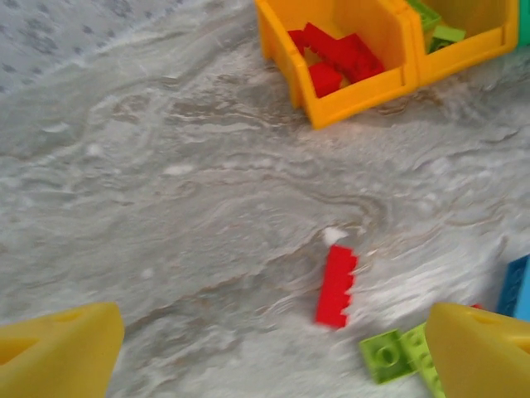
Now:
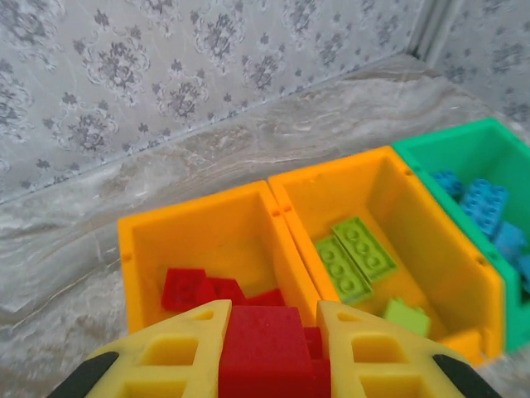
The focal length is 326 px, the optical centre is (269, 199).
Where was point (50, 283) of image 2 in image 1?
[192, 62]
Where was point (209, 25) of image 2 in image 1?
out of view
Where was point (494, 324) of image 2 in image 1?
[511, 17]
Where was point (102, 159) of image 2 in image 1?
out of view
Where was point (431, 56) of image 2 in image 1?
out of view
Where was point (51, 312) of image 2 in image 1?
[199, 75]
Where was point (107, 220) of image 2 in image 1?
[218, 25]
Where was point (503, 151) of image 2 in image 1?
out of view
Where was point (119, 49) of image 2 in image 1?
out of view
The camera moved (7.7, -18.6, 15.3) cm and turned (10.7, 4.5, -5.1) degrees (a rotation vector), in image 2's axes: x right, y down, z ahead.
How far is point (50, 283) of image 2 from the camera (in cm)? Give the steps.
In image 1: (192, 62)
Lens distortion: small
With the camera's turn undone = (192, 62) rotated by (-10.7, -4.5, 5.1) degrees = (179, 120)
Disparity in y = 120 - 283 = -163 px
Pixels from centre = 120 - 199 = -79 px
Depth = (focal length × move down - pixels from centre × move ahead) / disparity = (326 × (-18.6) - (-79) × 15.3) / (-163) = (-6063.6 - (-1208.7)) / (-163) = -4854.9 / (-163) = 29.8 cm
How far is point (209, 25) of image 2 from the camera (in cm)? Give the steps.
In image 1: out of view, so can't triangulate
Depth ≈ 35.2 cm
